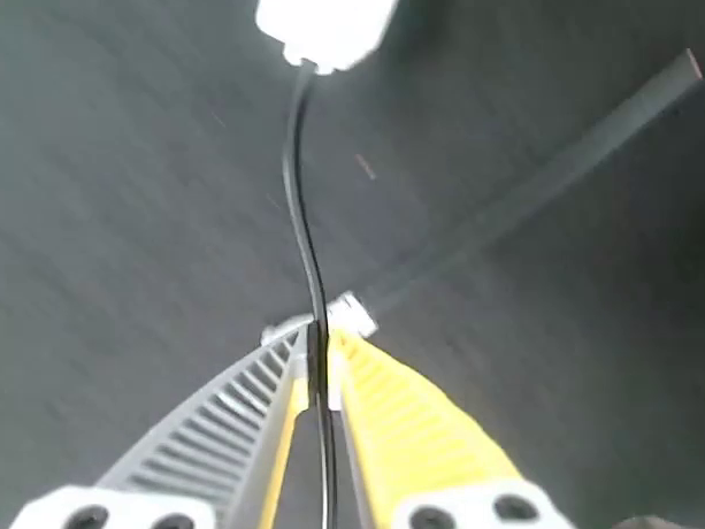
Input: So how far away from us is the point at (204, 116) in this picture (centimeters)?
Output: 16.9
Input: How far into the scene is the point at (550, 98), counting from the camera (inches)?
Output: 6.7
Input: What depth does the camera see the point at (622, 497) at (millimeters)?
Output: 252
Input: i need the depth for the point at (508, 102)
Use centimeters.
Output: 16.9
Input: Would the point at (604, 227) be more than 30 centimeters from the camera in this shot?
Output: no
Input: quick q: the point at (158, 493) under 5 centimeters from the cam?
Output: no
